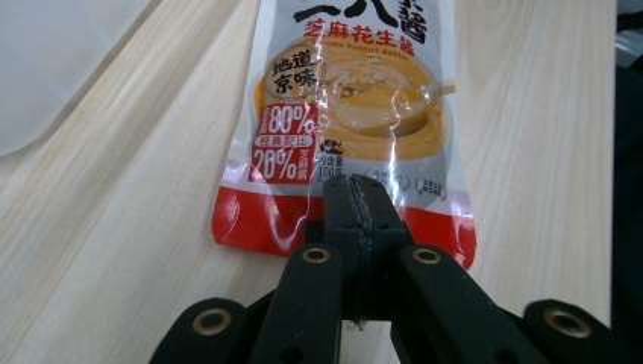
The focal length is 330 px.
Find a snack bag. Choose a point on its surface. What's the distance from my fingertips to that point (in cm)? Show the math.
Where the fingertips would meet: at (349, 204), depth ≈ 11.4 cm
Snack bag: at (349, 109), depth ≈ 11.8 cm
Forward = object depth − fingertip depth = 11.8 − 11.4 = 0.4 cm
Right of the fingertips ≈ 0.0 cm
Down from the fingertips ≈ -3.3 cm
Straight-line distance = √(forward² + right² + down²) = √(0.4² + 0.0² + (-3.3)²) = 3.3 cm
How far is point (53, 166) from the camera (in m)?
0.117
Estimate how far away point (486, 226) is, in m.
0.131
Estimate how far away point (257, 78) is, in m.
0.133
